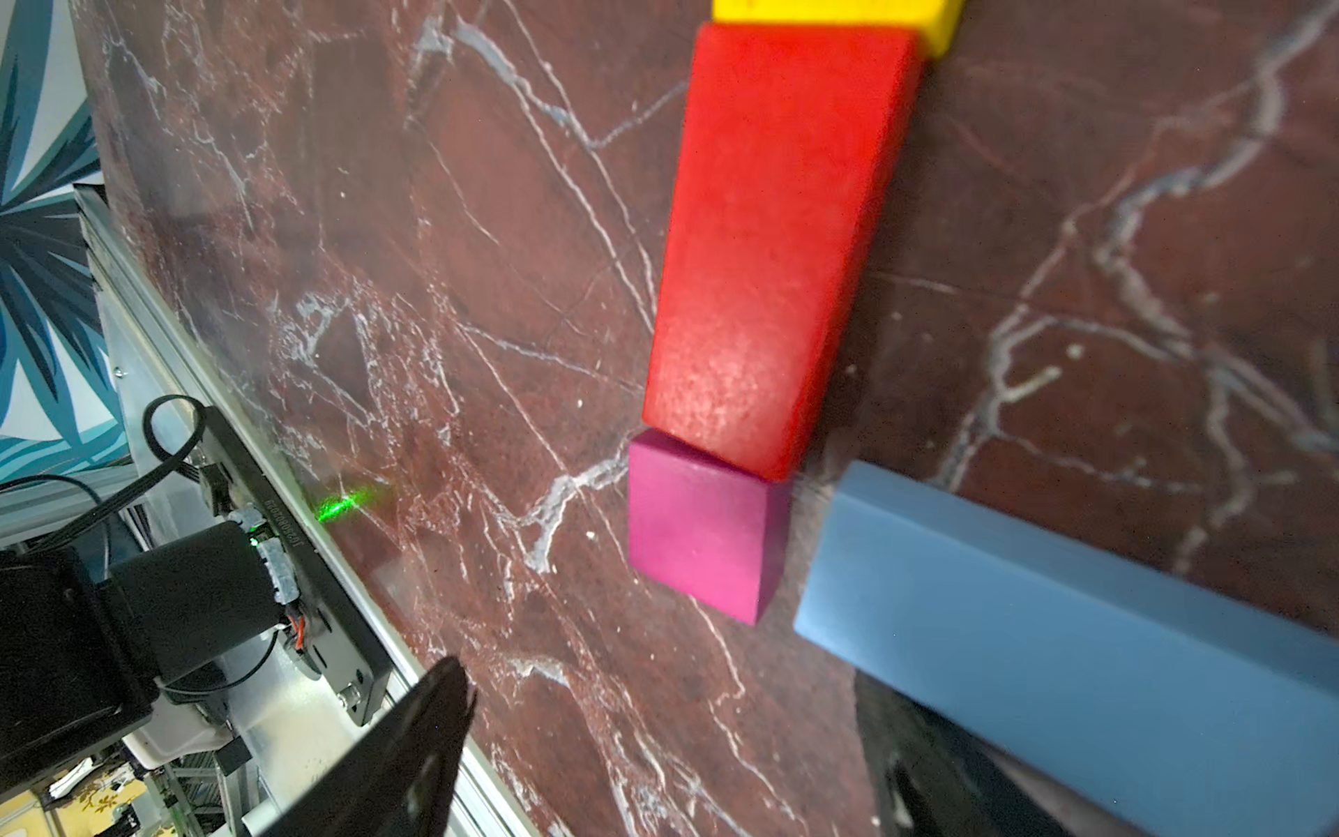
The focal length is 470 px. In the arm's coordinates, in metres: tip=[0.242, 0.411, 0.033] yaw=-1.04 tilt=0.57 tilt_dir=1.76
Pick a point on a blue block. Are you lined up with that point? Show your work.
Blue block: at (1151, 690)
Spot straight below the gripper: (713, 608)
Offset right in the image ≈ 0.067 m
Offset up in the image ≈ 0.028 m, after correcting for the viewing angle (in raw pixels, the point is below the landing spot)
Image right, in the arm's axes = (cos(yaw), sin(yaw)) = (cos(-1.04), sin(-1.04)) = (0.506, -0.862)
Image up, in the arm's axes = (-sin(yaw), cos(yaw)) = (0.862, 0.506)
Move = offset right × image right + offset up × image up = 0.067 × (0.506, -0.862) + 0.028 × (0.862, 0.506) = (0.058, -0.044) m
Target = tip + move = (0.242, 0.411) + (0.058, -0.044) = (0.300, 0.367) m
Distance to move = √(0.058² + (-0.044)²) = 0.073 m
Lined up (within 0.02 m)? 0.073 ≥ 0.02, so no
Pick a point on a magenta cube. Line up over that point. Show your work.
Magenta cube: at (708, 515)
Spot straight below the gripper: (713, 608)
Offset right in the image ≈ 0.005 m
Offset up in the image ≈ 0.033 m
Image right, in the arm's axes = (cos(yaw), sin(yaw)) = (cos(-1.04), sin(-1.04)) = (0.506, -0.862)
Image up, in the arm's axes = (-sin(yaw), cos(yaw)) = (0.862, 0.506)
Move = offset right × image right + offset up × image up = 0.005 × (0.506, -0.862) + 0.033 × (0.862, 0.506) = (0.031, 0.012) m
Target = tip + move = (0.242, 0.411) + (0.031, 0.012) = (0.273, 0.423) m
Distance to move = √(0.031² + 0.012²) = 0.033 m
Lined up before moving (within 0.02 m)? 0.033 ≥ 0.02, so no
